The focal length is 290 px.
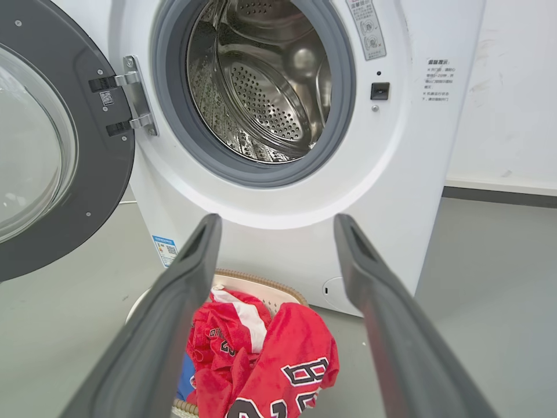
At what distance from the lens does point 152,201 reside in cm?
63.5

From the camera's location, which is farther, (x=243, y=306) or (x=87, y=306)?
(x=87, y=306)

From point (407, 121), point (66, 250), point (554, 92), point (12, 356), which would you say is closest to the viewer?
point (407, 121)

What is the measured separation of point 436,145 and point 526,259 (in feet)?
2.049

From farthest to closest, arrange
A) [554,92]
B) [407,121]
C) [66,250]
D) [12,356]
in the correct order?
[554,92] → [12,356] → [66,250] → [407,121]

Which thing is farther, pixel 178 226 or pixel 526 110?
pixel 526 110

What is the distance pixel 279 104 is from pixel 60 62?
533 millimetres

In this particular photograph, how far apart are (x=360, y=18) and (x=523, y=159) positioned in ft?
2.796

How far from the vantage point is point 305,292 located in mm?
628

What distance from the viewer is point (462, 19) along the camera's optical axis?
29.2 cm

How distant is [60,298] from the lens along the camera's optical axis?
761 mm

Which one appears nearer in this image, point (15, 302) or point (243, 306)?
point (243, 306)

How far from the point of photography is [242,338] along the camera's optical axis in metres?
0.516

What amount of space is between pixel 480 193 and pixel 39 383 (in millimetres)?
1320

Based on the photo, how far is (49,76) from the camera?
0.398 meters

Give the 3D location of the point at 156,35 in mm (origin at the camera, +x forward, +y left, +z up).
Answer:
(444, 196, 278)

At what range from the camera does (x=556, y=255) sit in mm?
745

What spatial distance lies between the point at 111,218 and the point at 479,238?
125.8 cm

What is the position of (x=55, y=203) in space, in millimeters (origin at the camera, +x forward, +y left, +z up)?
(459, 372, 9)

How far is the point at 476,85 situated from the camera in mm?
810

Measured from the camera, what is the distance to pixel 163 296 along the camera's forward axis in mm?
75

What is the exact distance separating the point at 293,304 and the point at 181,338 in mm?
385

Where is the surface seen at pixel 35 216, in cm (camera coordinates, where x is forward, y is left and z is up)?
(44.9, 39.8, -1.3)
